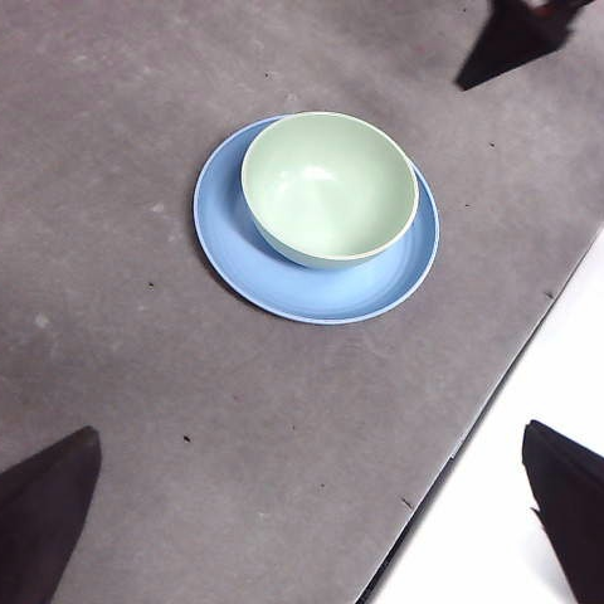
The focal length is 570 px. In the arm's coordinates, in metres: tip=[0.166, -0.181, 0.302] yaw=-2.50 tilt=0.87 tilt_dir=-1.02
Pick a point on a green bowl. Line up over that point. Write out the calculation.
Green bowl: at (331, 189)
Going straight down, the gripper lands at: (271, 563)
Error right in the picture ≈ 0.042 m
Error up in the picture ≈ 0.294 m
Picture right, in the arm's axes = (cos(yaw), sin(yaw)) = (cos(-2.50), sin(-2.50)) = (-0.801, -0.598)
Picture up, in the arm's axes = (-sin(yaw), cos(yaw)) = (0.598, -0.801)
Move = error right × picture right + error up × picture up = 0.042 × (-0.801, -0.598) + 0.294 × (0.598, -0.801) = (0.142, -0.261) m
New position = tip + move = (0.166, -0.181) + (0.142, -0.261) = (0.308, -0.442) m
Length of the move = √(0.142² + (-0.261)²) = 0.297 m
Lined up before the move (within 0.02 m)? 0.297 ≥ 0.02, so no
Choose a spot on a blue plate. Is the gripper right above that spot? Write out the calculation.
Blue plate: at (295, 292)
Going straight down, the gripper lands at: (271, 563)
Error right in the picture ≈ 0.012 m
Error up in the picture ≈ 0.193 m
Picture right, in the arm's axes = (cos(yaw), sin(yaw)) = (cos(-2.50), sin(-2.50)) = (-0.801, -0.598)
Picture up, in the arm's axes = (-sin(yaw), cos(yaw)) = (0.598, -0.801)
Move = error right × picture right + error up × picture up = 0.012 × (-0.801, -0.598) + 0.193 × (0.598, -0.801) = (0.106, -0.162) m
New position = tip + move = (0.166, -0.181) + (0.106, -0.162) = (0.272, -0.343) m
Length of the move = √(0.106² + (-0.162)²) = 0.194 m
Lined up (within 0.02 m)? 0.194 ≥ 0.02, so no
